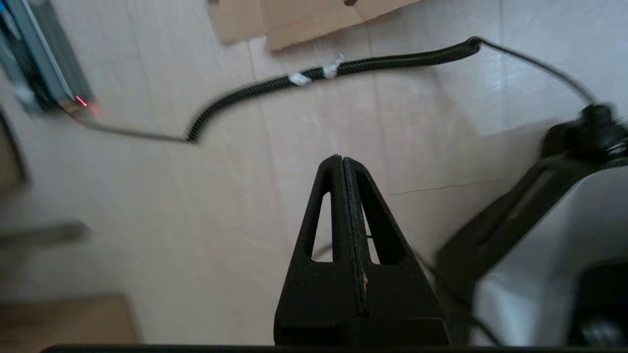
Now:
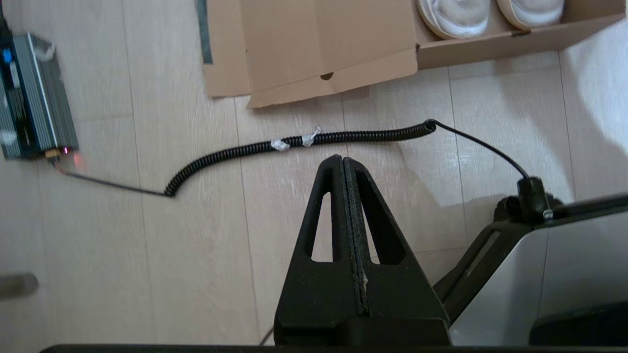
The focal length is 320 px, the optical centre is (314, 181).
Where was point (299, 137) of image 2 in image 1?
[320, 68]
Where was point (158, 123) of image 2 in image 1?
[167, 64]
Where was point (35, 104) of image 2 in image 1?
[39, 54]
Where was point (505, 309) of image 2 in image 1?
[553, 254]
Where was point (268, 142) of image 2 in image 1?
[286, 77]
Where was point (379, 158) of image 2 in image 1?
[411, 86]
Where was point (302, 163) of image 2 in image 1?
[325, 98]
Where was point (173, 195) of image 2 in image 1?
[195, 141]
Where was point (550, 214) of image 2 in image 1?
[618, 150]
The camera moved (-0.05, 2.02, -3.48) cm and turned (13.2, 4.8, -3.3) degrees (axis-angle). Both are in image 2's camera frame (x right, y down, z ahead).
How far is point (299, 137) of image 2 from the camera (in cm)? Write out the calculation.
Match in image 1: (320, 68)
Lens distortion: small
Corrected for the turn = (320, 68) rotated by (-13.2, -4.8, 3.3) degrees = (298, 146)
Shift in y = 146 - 137 = 9 px, too small to triangulate
Depth by eye ≈ 61.3 cm
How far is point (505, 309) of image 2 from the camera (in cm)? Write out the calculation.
Match in image 1: (553, 254)
Lens distortion: small
Corrected for the turn = (553, 254) rotated by (-13.2, -4.8, 3.3) degrees = (525, 344)
Shift in y = 344 - 309 = 35 px
Pixels from centre = 344 - 181 = 163 px
Depth = (focal length * move down - pixels from centre * move ahead) / shift = (320 * 2.02 - 163 * (-3.48)) / 35 = (646.4 - (-567.24)) / 35 = 1213.64 / 35 = 34.7 cm
